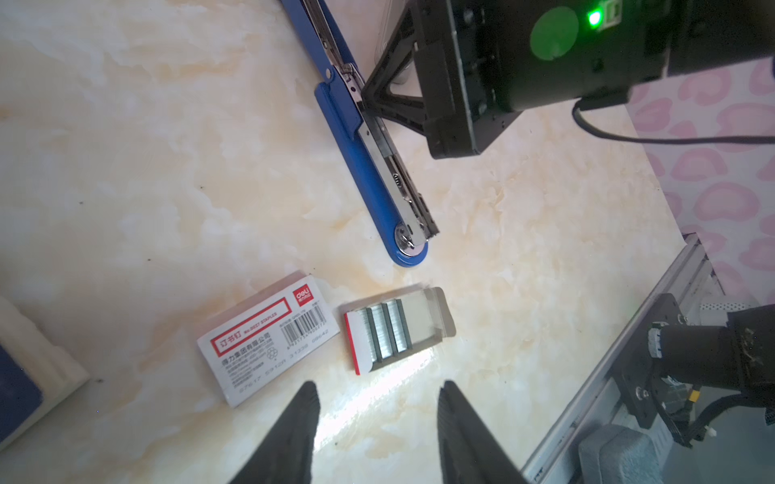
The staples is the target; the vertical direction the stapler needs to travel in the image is down.
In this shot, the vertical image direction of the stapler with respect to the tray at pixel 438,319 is up.
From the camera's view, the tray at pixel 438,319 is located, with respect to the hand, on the right.
